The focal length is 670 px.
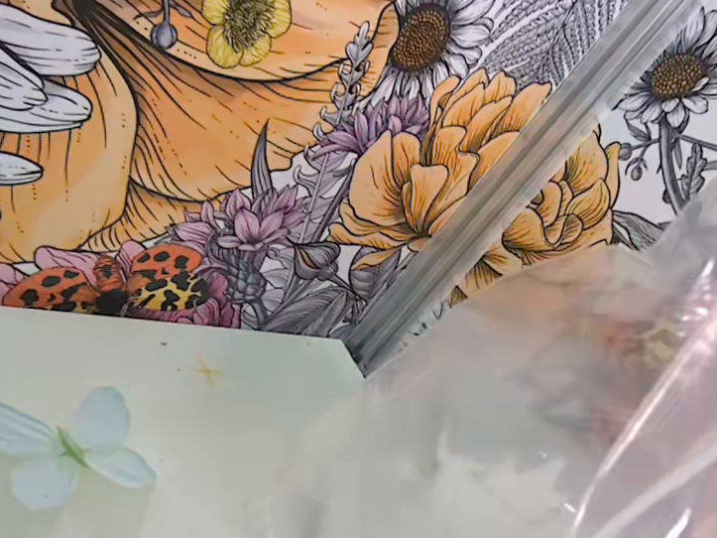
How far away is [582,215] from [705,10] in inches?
8.16

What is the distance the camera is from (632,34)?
643mm

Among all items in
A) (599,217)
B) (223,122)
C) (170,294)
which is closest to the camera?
(223,122)

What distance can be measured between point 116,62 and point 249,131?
0.10m

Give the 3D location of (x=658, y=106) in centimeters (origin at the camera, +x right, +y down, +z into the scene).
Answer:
(29.4, -14.8, 63.8)

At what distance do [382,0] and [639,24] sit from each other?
0.952ft

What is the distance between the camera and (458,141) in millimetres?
651

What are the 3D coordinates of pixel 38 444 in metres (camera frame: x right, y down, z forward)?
(-0.192, 0.104, 0.442)

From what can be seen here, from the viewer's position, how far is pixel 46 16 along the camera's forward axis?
402 mm

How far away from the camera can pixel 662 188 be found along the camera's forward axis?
0.62 m

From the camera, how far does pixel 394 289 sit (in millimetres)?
774

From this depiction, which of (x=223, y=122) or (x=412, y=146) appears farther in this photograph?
(x=412, y=146)

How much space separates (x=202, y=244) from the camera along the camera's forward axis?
576 millimetres

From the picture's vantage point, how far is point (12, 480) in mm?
415

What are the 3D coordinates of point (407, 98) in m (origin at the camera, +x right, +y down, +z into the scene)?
(0.044, -0.128, 0.576)

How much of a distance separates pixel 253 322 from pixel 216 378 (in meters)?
0.11

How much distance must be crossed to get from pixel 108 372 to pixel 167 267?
0.09 meters

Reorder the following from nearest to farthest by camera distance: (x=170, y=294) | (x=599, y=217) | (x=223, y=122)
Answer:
(x=223, y=122), (x=170, y=294), (x=599, y=217)

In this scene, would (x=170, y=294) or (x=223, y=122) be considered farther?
(x=170, y=294)

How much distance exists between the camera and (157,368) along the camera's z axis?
555mm

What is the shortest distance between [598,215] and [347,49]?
0.30 m

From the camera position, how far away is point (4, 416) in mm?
442

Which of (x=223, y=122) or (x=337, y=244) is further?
(x=337, y=244)
